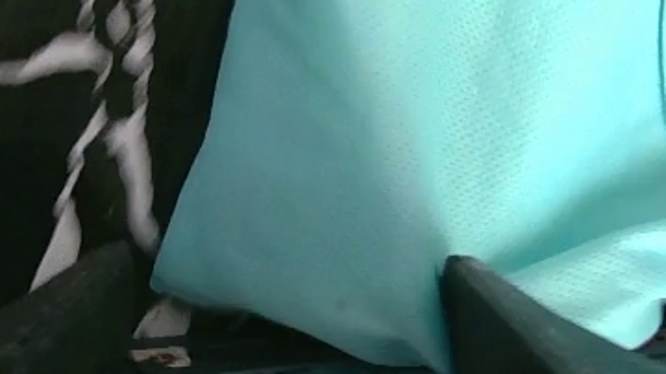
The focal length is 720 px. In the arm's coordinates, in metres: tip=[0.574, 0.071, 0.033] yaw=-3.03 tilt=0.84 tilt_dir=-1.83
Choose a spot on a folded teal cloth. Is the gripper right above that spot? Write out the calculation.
Folded teal cloth: pixel (507, 4)
Spot straight below the gripper: (295, 272)
Offset right in the image ~ 0.035 m
Offset up in the image ~ 0.054 m
Image right, in the arm's axes = (cos(yaw), sin(yaw)) = (cos(-3.03), sin(-3.03)) = (-0.994, -0.111)
Image up, in the arm's axes = (-sin(yaw), cos(yaw)) = (0.111, -0.994)
Move = offset right * image right + offset up * image up = 0.035 * (-0.994, -0.111) + 0.054 * (0.111, -0.994) = (-0.029, -0.058) m
New position = tip + move = (0.574, 0.071) + (-0.029, -0.058) = (0.545, 0.013) m
Distance to move = sqrt((-0.029)**2 + (-0.058)**2) = 0.065 m
Lined up (within 0.02 m)? 0.065 >= 0.02, so no
